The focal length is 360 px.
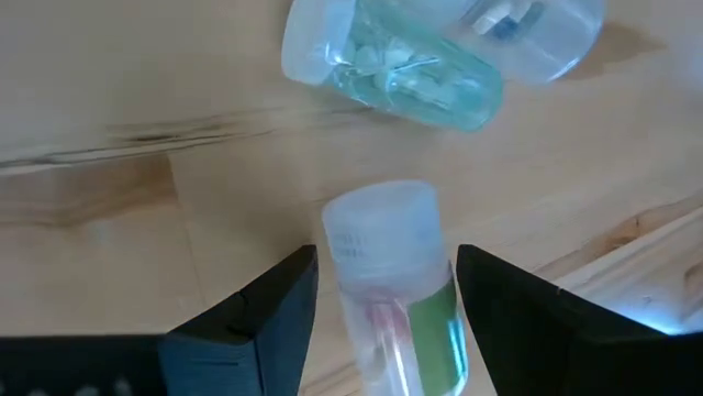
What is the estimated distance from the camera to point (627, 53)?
167mm

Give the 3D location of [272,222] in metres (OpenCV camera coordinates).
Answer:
(-0.024, 0.007, 0.099)

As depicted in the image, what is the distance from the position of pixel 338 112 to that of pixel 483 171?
63mm

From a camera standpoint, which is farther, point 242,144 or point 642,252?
point 642,252

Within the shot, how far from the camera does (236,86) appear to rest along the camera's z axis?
0.289 feet

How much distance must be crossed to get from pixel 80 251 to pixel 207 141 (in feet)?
0.120

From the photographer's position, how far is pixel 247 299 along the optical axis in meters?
0.071

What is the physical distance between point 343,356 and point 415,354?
1.36 inches

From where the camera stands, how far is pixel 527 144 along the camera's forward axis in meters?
0.144

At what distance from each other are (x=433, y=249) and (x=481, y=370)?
96 millimetres

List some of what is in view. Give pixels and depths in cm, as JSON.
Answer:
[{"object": "white cap", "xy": [382, 233], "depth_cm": 8.8}]

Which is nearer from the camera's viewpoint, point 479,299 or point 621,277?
point 479,299

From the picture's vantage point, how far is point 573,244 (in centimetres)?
17.3

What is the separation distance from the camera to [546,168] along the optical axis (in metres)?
0.153

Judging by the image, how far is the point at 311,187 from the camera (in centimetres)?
10.2

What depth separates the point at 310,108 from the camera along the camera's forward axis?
0.098 metres

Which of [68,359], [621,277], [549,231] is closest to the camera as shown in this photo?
[68,359]

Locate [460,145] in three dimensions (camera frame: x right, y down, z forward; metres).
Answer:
(0.036, -0.019, 0.127)
